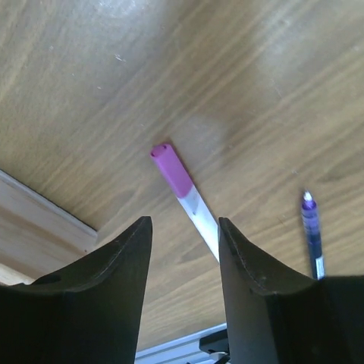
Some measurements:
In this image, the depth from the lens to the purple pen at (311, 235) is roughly 0.18 m.
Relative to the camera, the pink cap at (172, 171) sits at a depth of 0.16 m.
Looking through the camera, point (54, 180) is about 0.18 m away.
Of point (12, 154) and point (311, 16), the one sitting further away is point (12, 154).
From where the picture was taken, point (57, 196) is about 0.19 m away.
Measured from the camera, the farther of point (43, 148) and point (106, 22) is point (43, 148).
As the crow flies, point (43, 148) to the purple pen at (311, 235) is 0.17 m.
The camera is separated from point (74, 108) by 0.15 m.
